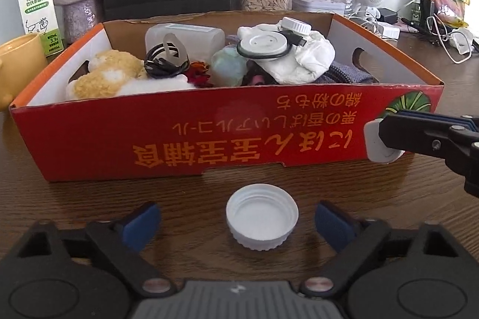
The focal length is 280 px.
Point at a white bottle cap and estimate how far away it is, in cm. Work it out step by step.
Location: (262, 227)
Opposite edges: (230, 196), (289, 235)
Apparent size = sqrt((289 - 230)^2 + (235 - 196)^2) = 71 px
Actual size ≈ 4.1 cm
Distance = focal length * actual size / apparent size = 280 * 4.1 / 71 = 16.2 cm
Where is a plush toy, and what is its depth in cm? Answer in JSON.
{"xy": [107, 74], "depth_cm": 20.4}
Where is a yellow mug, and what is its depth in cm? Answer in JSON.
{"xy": [7, 74], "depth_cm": 26.1}
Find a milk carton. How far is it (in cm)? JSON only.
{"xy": [36, 0], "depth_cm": 37.3}
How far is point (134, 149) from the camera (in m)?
0.17
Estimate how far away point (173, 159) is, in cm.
18.2
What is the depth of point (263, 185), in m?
0.17
